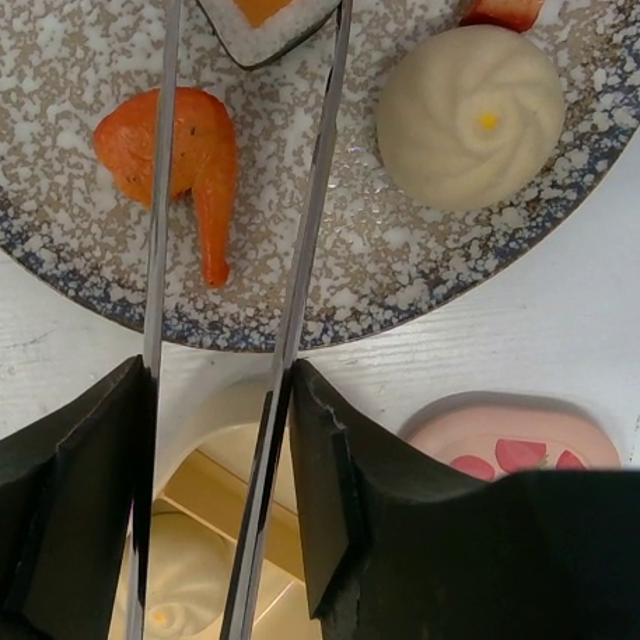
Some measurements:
Taking x as the pixel column, increasing rightward, which object would argmax over x return: the dark-wrapped roll or the cream bun? Format: JSON
Answer:
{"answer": "the cream bun"}
In top-left-origin pixel coordinates, would checking whether the y of the dark-wrapped roll exceeds the y of the cream bun return true? Format: JSON
Answer:
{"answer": "no"}
If a pointer landed on the cream bun when it was meant for the dark-wrapped roll, which direction would correct it, right or left? Format: JSON
Answer:
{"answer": "left"}
When a scanner sweeps this picture from top to bottom, does it reach the cream bun later than the dark-wrapped roll? Format: JSON
Answer:
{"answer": "yes"}
